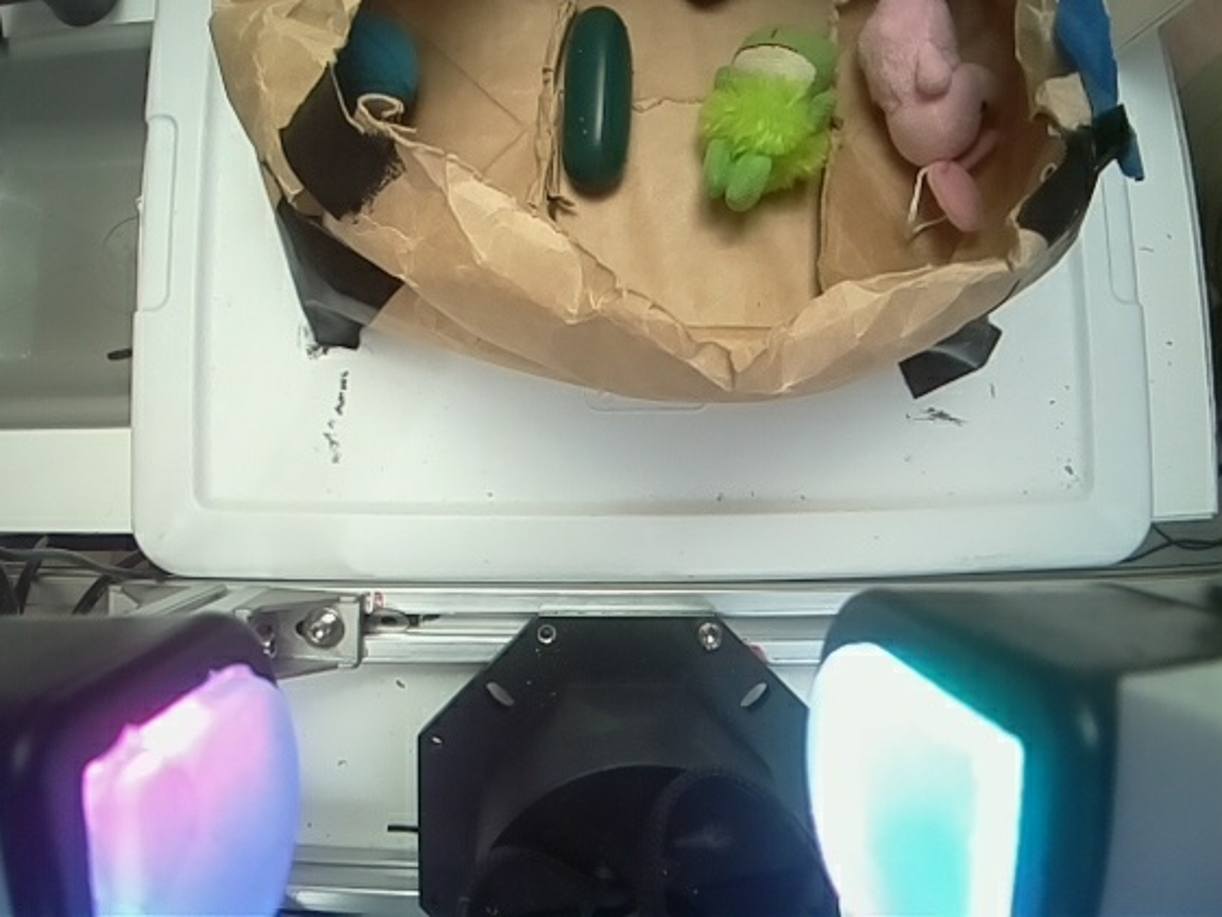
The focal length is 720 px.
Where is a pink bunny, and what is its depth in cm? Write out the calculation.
Position in the image: (926, 70)
Endpoints: (874, 101), (989, 74)
Apparent size = sqrt((989 - 874)^2 + (101 - 74)^2) = 118 px
Physical size: about 4.1 cm
Depth = focal length * physical size / apparent size = 720 * 4.1 / 118 = 25.0 cm
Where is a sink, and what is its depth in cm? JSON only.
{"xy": [20, 240], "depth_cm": 36.4}
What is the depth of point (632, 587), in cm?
27.7
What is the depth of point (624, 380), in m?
0.174
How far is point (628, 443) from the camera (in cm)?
28.0
